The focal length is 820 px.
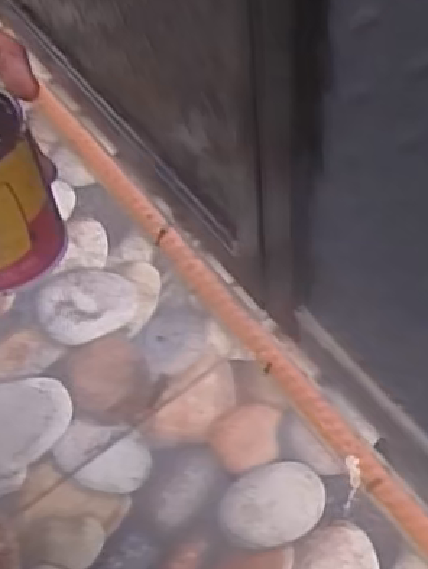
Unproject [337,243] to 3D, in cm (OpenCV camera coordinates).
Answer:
(8.1, -2.6, 53.7)

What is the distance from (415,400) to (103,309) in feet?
1.10

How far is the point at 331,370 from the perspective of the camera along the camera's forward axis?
623mm

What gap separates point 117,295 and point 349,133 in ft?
1.23

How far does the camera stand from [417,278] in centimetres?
46.9

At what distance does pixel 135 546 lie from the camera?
2.079ft

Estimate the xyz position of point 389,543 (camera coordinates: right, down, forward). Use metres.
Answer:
(0.132, 0.194, 0.585)

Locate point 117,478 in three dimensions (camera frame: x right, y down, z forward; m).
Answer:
(-0.080, 0.160, 0.668)

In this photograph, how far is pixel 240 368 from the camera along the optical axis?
698 mm

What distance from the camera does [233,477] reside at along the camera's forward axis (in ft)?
2.12

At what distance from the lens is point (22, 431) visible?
0.72 metres

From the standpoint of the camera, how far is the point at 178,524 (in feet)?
2.09

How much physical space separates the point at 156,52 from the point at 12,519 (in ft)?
1.29

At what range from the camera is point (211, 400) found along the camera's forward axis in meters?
0.69

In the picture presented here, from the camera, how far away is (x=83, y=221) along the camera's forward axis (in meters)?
0.83
